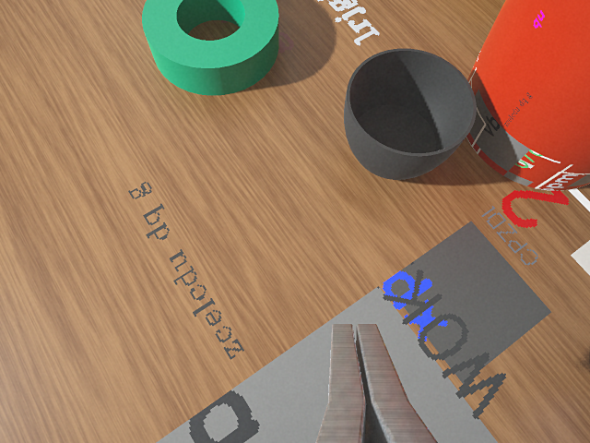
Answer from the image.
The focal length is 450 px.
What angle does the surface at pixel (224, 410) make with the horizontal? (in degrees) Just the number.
0
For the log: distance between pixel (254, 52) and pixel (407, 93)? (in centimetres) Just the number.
7.1
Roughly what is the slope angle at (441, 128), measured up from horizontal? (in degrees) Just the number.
70
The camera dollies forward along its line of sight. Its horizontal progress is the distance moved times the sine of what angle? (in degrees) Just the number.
22
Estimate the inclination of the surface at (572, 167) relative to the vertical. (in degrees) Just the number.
3
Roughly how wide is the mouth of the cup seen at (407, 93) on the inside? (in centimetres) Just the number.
4.8
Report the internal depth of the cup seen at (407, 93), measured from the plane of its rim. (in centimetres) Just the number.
2.9
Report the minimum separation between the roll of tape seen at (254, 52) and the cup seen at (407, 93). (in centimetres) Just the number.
4.7
